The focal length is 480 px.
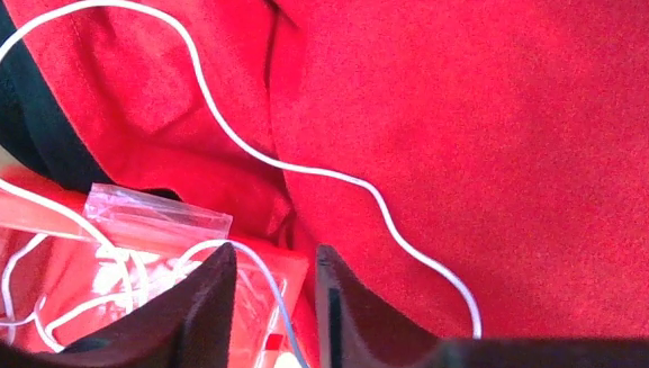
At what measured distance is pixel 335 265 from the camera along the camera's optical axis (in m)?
0.121

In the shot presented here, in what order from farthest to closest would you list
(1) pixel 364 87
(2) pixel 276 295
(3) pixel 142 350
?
(2) pixel 276 295
(1) pixel 364 87
(3) pixel 142 350

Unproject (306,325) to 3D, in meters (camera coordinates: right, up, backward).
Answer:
(-0.007, -0.056, -0.190)

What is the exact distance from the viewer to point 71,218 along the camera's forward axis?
137 mm

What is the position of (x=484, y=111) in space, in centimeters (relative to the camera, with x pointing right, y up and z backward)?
(4.1, 1.9, -12.8)

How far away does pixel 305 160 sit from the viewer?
180 millimetres

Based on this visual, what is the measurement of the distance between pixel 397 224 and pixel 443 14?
0.208ft

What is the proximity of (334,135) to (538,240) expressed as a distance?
7.4 cm

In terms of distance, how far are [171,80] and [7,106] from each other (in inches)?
2.50

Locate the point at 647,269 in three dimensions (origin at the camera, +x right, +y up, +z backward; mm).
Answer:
(65, -17, -101)

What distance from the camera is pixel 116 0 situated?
0.535 feet

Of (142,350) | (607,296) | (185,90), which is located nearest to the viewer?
(142,350)

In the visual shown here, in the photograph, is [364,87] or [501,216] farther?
[364,87]

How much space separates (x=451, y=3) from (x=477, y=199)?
52mm

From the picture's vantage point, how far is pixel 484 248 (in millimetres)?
132

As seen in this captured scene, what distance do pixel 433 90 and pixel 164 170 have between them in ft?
0.363

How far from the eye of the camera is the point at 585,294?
11.1 cm

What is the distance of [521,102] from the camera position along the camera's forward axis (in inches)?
4.70

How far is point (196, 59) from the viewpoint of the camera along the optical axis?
0.551ft

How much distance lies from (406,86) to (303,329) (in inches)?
4.03

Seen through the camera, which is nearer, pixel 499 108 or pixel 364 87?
pixel 499 108

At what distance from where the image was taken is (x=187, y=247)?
0.510 ft

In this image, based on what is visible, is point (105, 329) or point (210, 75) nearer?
point (105, 329)
